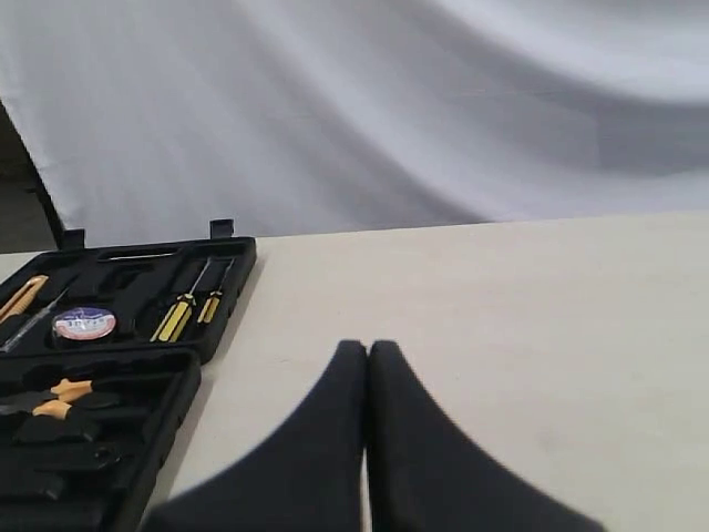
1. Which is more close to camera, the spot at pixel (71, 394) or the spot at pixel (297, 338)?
The spot at pixel (71, 394).
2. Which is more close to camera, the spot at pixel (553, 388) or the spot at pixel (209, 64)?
The spot at pixel (553, 388).
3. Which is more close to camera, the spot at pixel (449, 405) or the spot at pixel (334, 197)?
The spot at pixel (449, 405).
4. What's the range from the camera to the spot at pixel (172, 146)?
95.0 cm.
